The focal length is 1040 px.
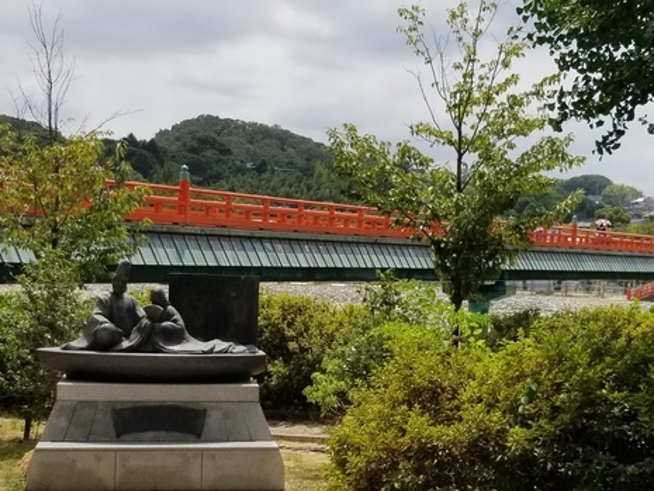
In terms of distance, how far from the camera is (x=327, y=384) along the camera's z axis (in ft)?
51.4

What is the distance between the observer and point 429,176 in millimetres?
18001

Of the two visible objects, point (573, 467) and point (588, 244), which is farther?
point (588, 244)

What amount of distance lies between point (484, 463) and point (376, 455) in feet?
2.32

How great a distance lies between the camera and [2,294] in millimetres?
18697

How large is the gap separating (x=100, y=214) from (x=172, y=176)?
27.7 meters

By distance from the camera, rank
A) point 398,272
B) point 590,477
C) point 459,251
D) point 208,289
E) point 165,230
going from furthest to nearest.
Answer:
point 398,272
point 165,230
point 459,251
point 208,289
point 590,477

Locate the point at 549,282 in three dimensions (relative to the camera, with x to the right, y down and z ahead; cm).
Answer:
(923, 153, 4268)

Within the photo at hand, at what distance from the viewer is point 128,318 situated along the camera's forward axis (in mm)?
11381

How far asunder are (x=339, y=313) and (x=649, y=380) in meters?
14.2

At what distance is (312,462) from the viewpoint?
12894 mm

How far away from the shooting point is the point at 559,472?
6.06 metres

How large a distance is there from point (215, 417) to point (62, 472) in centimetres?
162

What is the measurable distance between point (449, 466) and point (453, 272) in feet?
37.6

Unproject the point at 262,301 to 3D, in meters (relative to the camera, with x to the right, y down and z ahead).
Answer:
(-1.28, 1.13, 20.61)

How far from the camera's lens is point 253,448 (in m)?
10.5

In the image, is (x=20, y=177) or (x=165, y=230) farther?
(x=165, y=230)

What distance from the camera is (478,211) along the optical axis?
17.0 meters

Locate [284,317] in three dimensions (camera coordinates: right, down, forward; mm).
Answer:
(-823, 1420, 20340)

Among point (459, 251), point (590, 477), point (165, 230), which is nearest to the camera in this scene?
point (590, 477)

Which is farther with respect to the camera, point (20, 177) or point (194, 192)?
point (194, 192)

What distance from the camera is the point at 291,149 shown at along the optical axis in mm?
63457

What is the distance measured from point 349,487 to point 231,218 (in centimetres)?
1827
